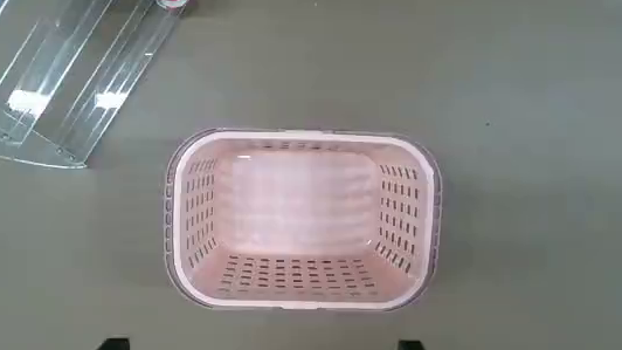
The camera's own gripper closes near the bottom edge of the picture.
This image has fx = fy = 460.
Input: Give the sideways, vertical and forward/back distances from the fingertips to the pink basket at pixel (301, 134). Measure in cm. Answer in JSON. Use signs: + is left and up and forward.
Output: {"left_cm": -1.3, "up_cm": 7.8, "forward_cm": 34.8}
